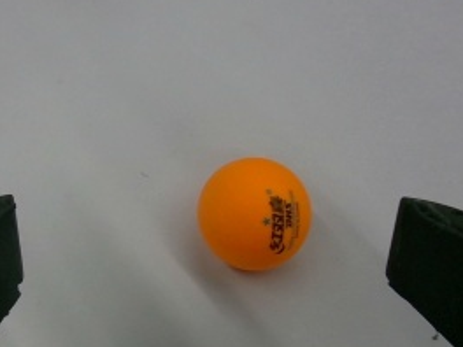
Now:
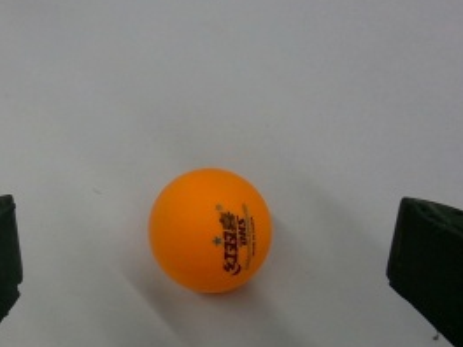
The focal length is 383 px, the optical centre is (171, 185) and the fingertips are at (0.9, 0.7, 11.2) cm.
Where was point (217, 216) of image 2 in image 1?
[267, 200]
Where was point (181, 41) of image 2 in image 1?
[223, 39]
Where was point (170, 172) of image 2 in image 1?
[217, 161]
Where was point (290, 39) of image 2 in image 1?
[323, 41]
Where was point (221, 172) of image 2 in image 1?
[268, 161]
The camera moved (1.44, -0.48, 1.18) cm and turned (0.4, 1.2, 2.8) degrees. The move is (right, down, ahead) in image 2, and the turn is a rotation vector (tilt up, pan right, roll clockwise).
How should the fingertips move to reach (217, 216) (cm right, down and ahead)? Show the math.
Match in image 1: (267, 200)
Lens distortion: small
Corrected for the turn = (267, 200) rotated by (-0.4, -1.2, -2.8) degrees = (259, 198)
Parallax in x = 259 - 217 = 42 px
Pixels from centre = 259 - 171 = 88 px
Depth = (focal length * move right - pixels from centre * move ahead) / parallax = (383 * 1.44 - 88 * 1.18) / 42 = (551.52 - 103.84) / 42 = 447.68 / 42 = 10.7 cm
Right of the camera = (x - centre x) * depth / focal length = (217 - 171) * 10.7 / 383 = 1.3 cm
Down from the camera = (y - centre y) * depth / focal length = (216 - 185) * 10.7 / 383 = 0.9 cm
Offset = (right, down, depth) - fingertips = (1.3, 0.9, 10.7) - (0.9, 0.7, 11.2) = (0.4, 0.2, -0.5) cm
Is that point where the fingertips would close? yes
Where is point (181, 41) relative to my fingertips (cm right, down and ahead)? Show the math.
Match in image 1: (223, 39)
Lens distortion: small
Corrected for the turn = (223, 39) rotated by (-0.4, -1.2, -2.8) degrees = (208, 40)
Parallax in x = 208 - 181 = 27 px
Pixels from centre = 208 - 171 = 37 px
Depth = (focal length * move right - pixels from centre * move ahead) / parallax = (383 * 1.44 - 37 * 1.18) / 27 = (551.52 - 43.66) / 27 = 507.86 / 27 = 18.8 cm
Right of the camera = (x - centre x) * depth / focal length = (181 - 171) * 18.8 / 383 = 0.5 cm
Down from the camera = (y - centre y) * depth / focal length = (41 - 185) * 18.8 / 383 = -7.1 cm
Offset = (right, down, depth) - fingertips = (0.5, -7.1, 18.8) - (0.9, 0.7, 11.2) = (-0.4, -7.8, 7.6) cm
Is that point where the fingertips would close? no
